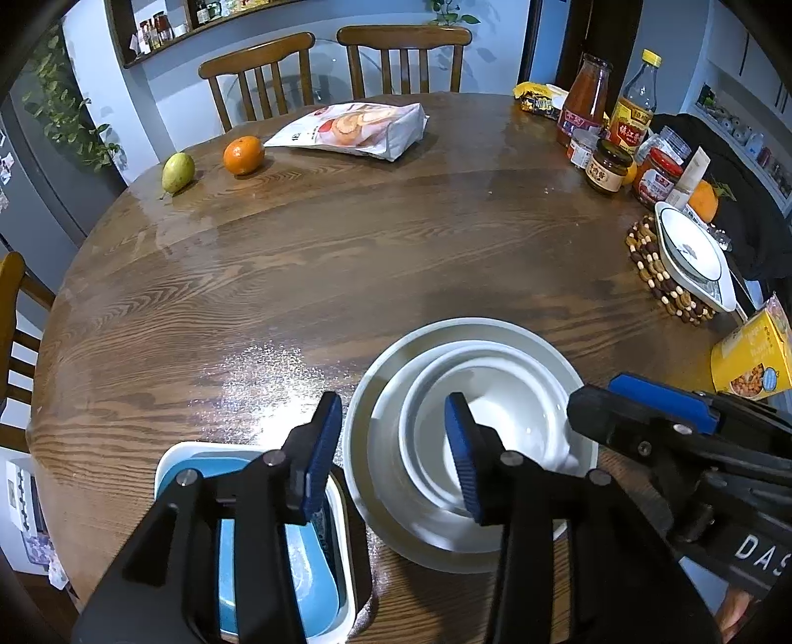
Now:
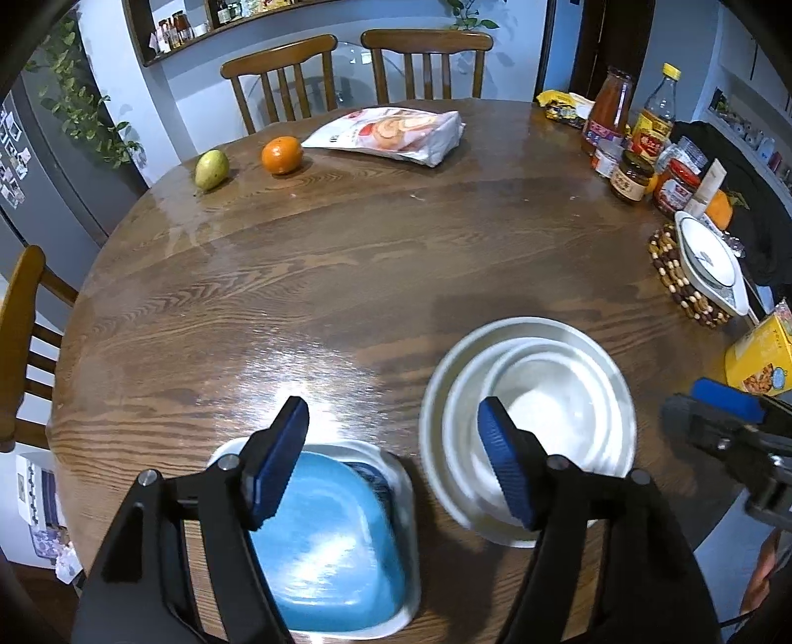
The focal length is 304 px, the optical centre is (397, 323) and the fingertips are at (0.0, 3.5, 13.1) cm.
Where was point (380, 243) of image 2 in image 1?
[332, 241]
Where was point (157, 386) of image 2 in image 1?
[119, 390]
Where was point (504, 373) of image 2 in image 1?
[436, 380]
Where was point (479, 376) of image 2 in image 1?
[411, 385]
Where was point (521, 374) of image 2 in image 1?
[463, 381]
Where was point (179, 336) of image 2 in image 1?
[138, 340]
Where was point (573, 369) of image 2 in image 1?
[519, 375]
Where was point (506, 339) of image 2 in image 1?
[445, 342]
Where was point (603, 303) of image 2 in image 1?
[572, 300]
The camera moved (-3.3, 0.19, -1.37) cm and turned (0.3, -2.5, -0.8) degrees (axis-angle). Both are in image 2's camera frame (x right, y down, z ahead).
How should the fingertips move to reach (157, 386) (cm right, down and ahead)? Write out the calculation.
Same point in image 1: (119, 390)
Lens distortion: too large to triangulate
Depth by eye ≈ 23.0 cm
Right of the camera ≈ -24.2 cm
Down from the camera ≈ 6.3 cm
Offset = (right, down, depth) - fingertips = (-24.2, 6.3, 23.0) - (0.0, 3.5, 13.1) = (-24.2, 2.8, 9.9) cm
Between the fingers? no
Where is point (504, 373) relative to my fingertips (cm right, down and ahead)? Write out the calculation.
Same point in image 1: (436, 380)
Lens distortion: too large to triangulate
Depth by eye ≈ 17.2 cm
Right of the camera ≈ 6.4 cm
Down from the camera ≈ 3.0 cm
Offset = (right, down, depth) - fingertips = (6.4, 3.0, 17.2) - (0.0, 3.5, 13.1) = (6.4, -0.5, 4.1) cm
Between the fingers? no
